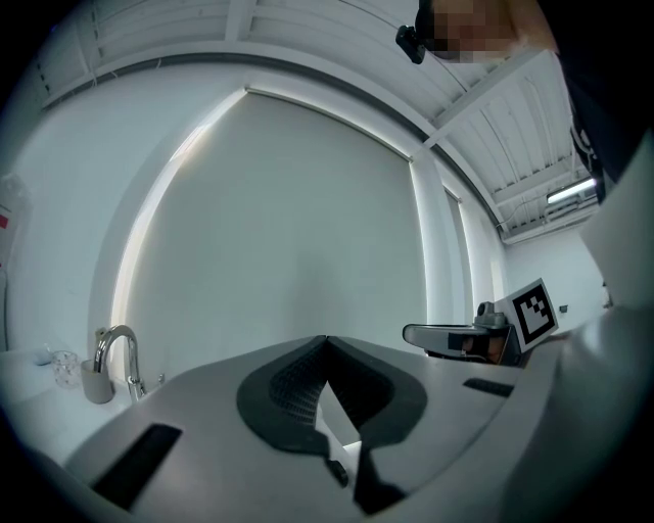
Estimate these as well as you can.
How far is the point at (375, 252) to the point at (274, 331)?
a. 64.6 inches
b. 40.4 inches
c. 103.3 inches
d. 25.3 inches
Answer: d.
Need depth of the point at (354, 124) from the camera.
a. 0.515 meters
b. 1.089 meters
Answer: b.
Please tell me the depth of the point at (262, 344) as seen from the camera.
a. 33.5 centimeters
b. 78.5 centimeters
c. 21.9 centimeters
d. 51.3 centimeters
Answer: d.
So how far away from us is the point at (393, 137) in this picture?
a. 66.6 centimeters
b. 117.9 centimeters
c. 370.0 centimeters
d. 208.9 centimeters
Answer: b.
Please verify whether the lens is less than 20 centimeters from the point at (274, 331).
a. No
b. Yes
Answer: a.
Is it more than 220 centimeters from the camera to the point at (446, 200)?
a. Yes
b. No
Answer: b.
